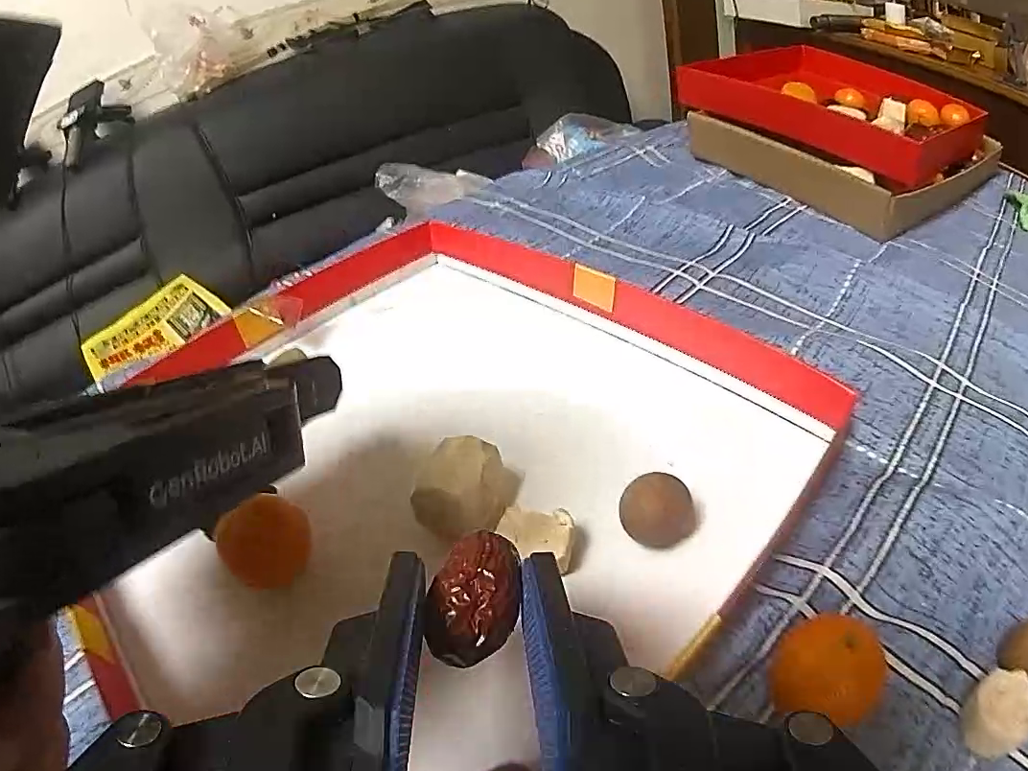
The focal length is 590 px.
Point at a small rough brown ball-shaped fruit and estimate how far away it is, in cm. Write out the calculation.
Position in the image: (655, 504)
Opposite edges: (623, 527), (690, 494)
Span in the image = sqrt((690 - 623)^2 + (527 - 494)^2) = 75 px
Actual span ≈ 2.4 cm
Depth = focal length * actual span / span in the image = 590 * 2.4 / 75 = 18.9 cm
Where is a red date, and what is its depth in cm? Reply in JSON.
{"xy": [474, 592], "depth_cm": 11.2}
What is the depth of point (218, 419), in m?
0.10
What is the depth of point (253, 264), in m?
1.04
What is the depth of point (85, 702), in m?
0.17
